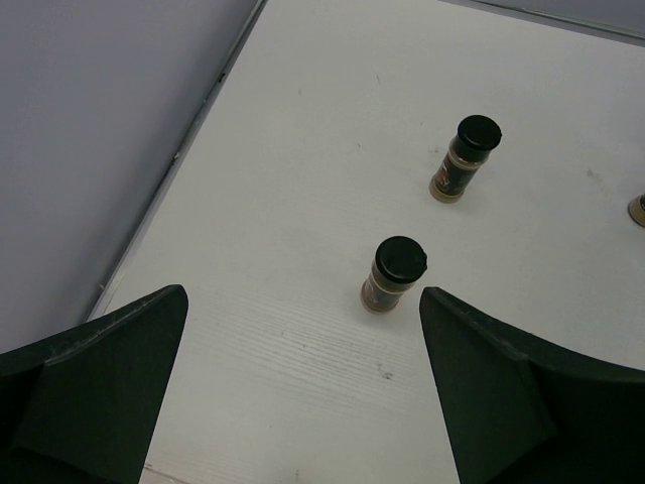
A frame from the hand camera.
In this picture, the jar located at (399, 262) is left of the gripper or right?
right

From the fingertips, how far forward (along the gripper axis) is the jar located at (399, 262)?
approximately 4.3 inches

